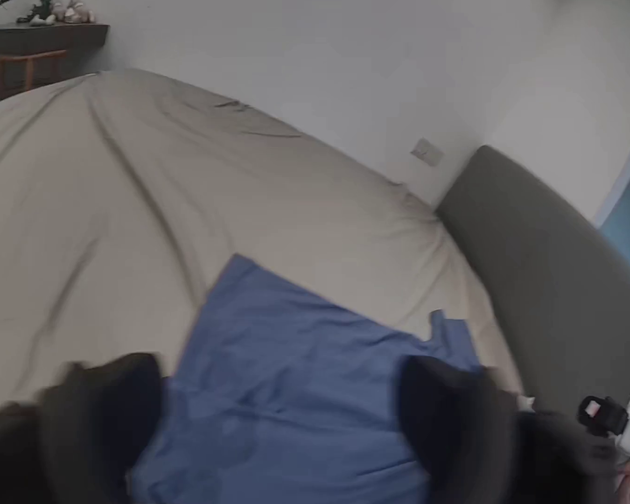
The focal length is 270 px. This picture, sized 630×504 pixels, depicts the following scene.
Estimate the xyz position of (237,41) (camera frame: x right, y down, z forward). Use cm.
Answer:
(-35.5, -104.5, 100.0)

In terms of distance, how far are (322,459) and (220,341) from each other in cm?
21.9

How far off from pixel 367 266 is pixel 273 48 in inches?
44.53

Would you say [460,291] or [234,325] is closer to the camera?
[234,325]

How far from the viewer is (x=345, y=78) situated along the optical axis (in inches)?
44.40

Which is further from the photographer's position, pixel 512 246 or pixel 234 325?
pixel 512 246

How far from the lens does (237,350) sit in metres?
0.35

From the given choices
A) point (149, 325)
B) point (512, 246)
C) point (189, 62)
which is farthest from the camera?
point (189, 62)

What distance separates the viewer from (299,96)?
1.19 metres

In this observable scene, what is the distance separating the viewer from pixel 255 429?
281mm

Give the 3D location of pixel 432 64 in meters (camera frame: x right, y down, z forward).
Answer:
(0.632, -0.929, 1.049)

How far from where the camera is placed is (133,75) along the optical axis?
932 millimetres

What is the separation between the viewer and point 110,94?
68.5 centimetres

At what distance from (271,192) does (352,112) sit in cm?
81.8

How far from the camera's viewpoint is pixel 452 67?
1.04m

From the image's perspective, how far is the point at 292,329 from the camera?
0.43 m

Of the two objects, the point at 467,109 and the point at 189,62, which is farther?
the point at 467,109

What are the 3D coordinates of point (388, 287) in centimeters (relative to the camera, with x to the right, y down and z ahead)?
(19.4, 9.3, 67.9)

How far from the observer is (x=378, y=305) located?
59.7cm

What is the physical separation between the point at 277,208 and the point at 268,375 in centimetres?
43.6

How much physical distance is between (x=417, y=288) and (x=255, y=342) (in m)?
0.55

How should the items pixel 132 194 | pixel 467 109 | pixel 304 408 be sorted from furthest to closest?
pixel 467 109, pixel 132 194, pixel 304 408

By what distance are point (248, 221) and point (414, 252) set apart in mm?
627
